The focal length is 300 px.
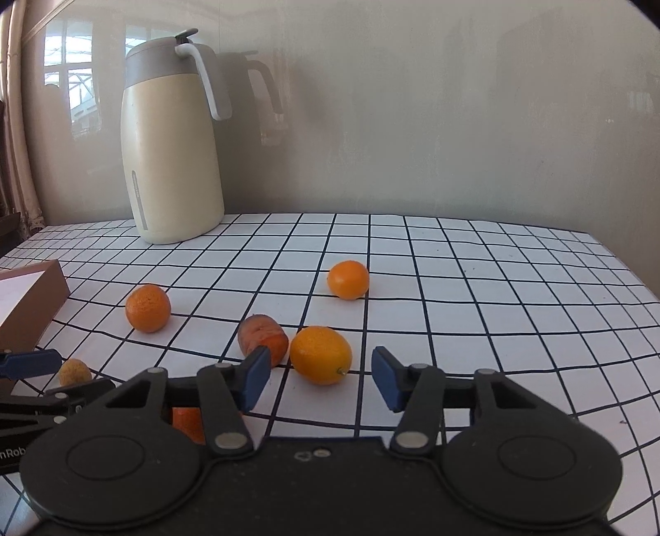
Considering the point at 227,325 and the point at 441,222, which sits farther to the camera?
the point at 441,222

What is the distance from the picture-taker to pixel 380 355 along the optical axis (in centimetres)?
11.7

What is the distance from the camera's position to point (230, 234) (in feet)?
1.249

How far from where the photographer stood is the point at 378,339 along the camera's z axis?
0.210 m

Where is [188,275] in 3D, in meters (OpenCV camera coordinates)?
(-0.137, -0.005, 0.296)

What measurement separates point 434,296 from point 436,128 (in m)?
0.260

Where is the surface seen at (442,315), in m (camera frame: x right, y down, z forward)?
(0.094, 0.028, 0.228)

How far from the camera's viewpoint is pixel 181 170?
327mm

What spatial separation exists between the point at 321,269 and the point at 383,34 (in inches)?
13.06

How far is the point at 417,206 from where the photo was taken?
431 millimetres

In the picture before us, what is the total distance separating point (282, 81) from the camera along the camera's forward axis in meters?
0.367

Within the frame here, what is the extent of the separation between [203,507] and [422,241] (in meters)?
0.341

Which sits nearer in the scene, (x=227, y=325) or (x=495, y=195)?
(x=227, y=325)

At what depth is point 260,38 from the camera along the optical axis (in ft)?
1.096

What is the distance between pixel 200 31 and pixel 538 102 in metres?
0.519

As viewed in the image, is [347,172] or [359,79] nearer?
[359,79]

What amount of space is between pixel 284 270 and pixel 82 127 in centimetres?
56.5

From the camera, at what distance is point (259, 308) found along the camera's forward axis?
247mm

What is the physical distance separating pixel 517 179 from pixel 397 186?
0.190 m

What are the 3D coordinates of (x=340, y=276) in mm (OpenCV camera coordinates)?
(15, -3, 240)

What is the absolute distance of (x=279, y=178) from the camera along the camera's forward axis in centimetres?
44.1

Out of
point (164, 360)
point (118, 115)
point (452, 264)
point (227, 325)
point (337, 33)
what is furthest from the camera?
point (118, 115)

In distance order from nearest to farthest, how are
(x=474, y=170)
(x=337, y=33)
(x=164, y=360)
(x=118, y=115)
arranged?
1. (x=164, y=360)
2. (x=337, y=33)
3. (x=474, y=170)
4. (x=118, y=115)
